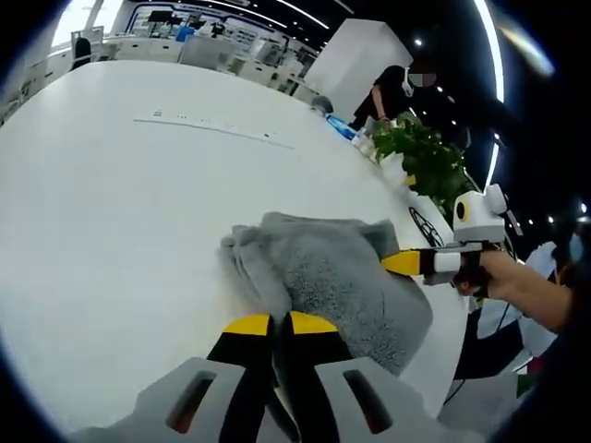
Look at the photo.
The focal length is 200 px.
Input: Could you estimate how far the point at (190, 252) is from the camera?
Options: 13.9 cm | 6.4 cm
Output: 13.9 cm
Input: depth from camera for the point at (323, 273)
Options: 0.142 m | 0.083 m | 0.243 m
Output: 0.142 m
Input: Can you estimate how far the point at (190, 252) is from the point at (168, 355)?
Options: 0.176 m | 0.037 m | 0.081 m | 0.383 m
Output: 0.081 m
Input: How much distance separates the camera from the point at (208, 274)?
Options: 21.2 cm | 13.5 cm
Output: 13.5 cm
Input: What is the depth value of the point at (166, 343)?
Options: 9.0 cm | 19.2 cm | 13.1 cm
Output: 9.0 cm
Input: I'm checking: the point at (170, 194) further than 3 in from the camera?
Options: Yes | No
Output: Yes
